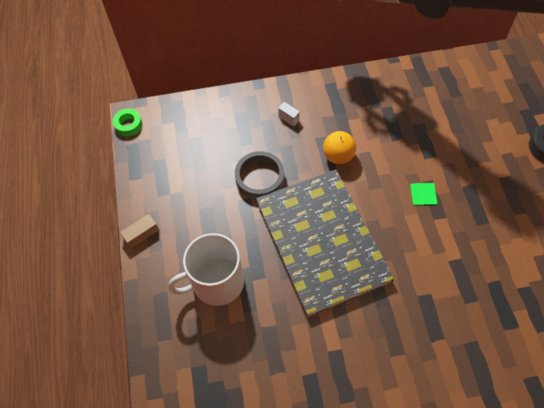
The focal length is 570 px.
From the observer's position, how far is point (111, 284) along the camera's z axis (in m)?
1.667

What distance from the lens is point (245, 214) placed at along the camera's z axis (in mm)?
1072

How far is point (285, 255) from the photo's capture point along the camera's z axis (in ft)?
3.308

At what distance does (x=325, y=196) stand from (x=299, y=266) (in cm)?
14.9

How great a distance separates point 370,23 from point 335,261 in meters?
0.913

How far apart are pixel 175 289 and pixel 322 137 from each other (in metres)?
0.429

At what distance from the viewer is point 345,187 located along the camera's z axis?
1070 mm

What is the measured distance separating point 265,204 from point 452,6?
461 mm

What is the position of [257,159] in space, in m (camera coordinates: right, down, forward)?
(-0.028, -0.086, 1.119)

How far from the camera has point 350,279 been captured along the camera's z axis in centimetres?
98.3

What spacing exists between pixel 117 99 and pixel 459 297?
4.656ft

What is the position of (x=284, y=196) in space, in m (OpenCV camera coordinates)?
(0.023, -0.014, 1.064)

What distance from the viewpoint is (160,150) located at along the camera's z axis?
1145mm

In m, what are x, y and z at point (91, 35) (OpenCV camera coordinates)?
(-0.666, -0.624, 2.134)

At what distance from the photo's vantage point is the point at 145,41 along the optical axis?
1.552 meters

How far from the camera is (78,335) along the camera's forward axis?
1599mm

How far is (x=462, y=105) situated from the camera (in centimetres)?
117.7

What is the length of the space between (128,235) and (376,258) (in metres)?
0.444
